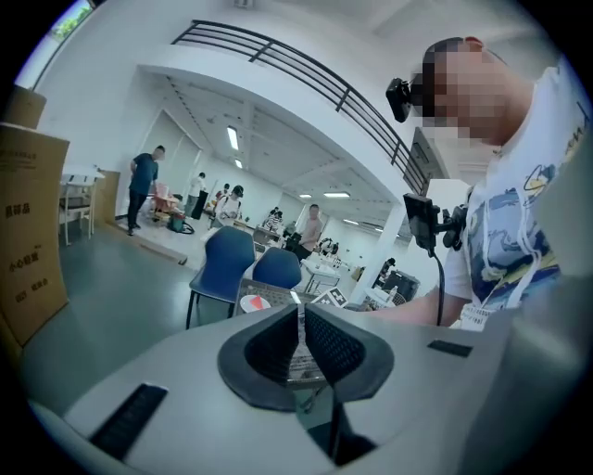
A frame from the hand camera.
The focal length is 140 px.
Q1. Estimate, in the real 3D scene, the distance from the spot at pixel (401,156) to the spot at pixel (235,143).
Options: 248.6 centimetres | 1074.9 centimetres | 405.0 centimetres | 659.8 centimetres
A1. 405.0 centimetres

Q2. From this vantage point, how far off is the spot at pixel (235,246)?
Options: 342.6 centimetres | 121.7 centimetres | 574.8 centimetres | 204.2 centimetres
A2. 121.7 centimetres

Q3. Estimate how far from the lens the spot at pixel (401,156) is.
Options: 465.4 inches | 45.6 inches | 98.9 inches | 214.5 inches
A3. 98.9 inches

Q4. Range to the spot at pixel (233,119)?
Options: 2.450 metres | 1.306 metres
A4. 2.450 metres

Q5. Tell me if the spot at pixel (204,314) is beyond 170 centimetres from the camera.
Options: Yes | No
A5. No

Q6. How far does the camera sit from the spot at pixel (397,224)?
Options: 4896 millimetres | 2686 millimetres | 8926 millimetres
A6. 2686 millimetres

